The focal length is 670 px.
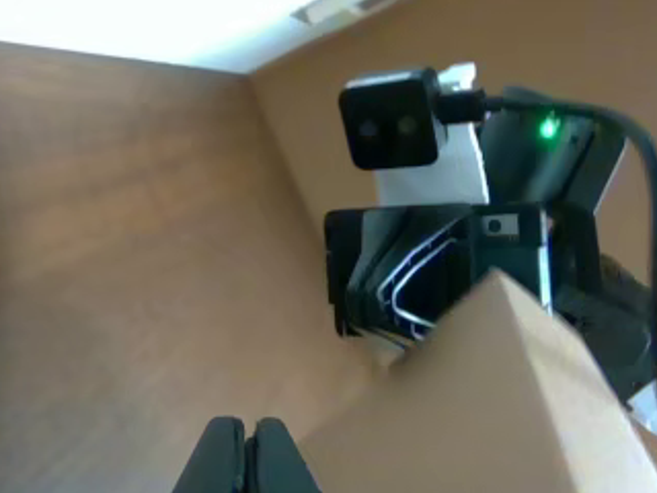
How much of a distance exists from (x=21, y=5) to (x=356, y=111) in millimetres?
222

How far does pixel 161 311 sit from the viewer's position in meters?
0.471

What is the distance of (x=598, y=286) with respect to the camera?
363 mm

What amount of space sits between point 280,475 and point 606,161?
336mm

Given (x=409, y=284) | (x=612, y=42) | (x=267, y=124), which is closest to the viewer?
(x=409, y=284)

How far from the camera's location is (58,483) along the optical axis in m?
0.317

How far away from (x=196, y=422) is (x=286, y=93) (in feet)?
1.951

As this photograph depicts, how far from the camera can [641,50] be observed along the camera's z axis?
838 millimetres

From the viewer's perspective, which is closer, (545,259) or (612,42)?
(545,259)

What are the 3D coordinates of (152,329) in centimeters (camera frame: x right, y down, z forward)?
(-12.1, 5.7, 45.2)

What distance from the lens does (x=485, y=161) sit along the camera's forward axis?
0.365 metres

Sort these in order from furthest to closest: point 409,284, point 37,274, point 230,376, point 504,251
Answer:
point 230,376, point 37,274, point 504,251, point 409,284

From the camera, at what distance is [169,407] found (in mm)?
434

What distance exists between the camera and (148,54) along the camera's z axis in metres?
0.612

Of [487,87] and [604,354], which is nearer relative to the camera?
[604,354]

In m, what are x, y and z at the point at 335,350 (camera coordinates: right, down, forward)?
(0.006, 0.127, 0.833)

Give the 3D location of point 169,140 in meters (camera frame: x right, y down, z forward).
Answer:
(-0.148, -0.098, 0.604)

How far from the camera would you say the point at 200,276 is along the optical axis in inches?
21.80

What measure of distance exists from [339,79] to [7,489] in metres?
0.747

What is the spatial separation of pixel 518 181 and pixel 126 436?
0.260 m

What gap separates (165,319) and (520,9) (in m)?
0.631

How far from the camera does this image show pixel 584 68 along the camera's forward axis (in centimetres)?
85.3

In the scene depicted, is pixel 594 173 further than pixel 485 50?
No
